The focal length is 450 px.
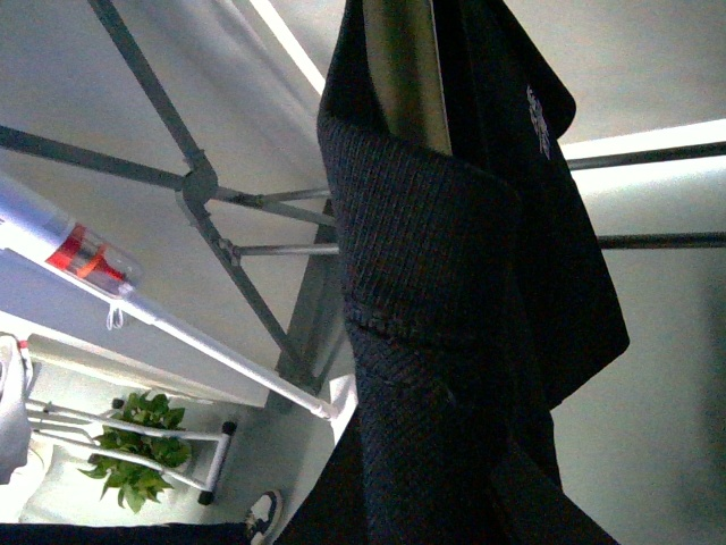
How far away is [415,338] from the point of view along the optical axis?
0.063 meters

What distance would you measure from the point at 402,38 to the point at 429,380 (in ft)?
0.205

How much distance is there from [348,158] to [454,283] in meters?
0.024

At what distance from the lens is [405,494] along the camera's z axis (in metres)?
0.063

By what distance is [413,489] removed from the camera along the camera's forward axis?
0.063 m

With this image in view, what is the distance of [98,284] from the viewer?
35.36 inches

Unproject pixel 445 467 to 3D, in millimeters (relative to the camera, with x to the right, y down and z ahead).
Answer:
(11, 27, 63)

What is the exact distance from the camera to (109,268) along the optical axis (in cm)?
89.8

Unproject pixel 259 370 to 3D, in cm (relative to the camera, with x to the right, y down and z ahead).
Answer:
(-28.9, 25.6, 124.9)

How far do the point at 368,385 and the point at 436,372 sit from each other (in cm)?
1.0

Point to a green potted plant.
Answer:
(138, 481)

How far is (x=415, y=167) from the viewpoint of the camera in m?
0.062

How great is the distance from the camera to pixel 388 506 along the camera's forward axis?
0.205ft

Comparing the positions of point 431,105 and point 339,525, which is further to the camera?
point 431,105

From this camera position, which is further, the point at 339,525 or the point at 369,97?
the point at 369,97

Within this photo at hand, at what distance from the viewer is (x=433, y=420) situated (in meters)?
0.063

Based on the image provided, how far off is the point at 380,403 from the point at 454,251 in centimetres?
2.4
